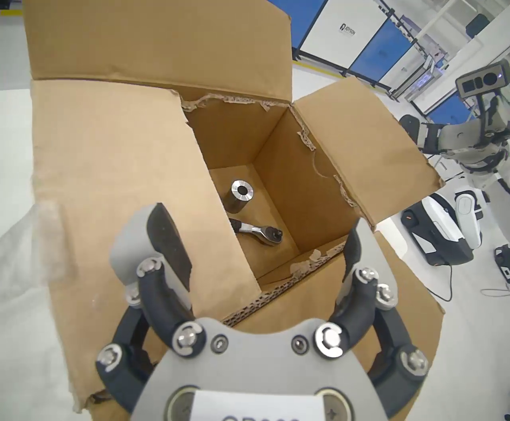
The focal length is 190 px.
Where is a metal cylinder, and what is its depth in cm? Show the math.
Pixel: (240, 193)
Opposite edges: (229, 189), (245, 205)
Size in the image = sqrt((245 - 229)^2 + (205 - 189)^2) = 23 px
True size: about 3.8 cm
Depth = focal length * true size / size in the image = 190 * 3.8 / 23 = 31.4 cm
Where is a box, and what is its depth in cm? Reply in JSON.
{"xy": [154, 101], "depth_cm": 17.8}
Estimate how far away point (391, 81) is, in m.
3.776
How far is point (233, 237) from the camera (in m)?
0.156
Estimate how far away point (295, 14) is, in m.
1.987
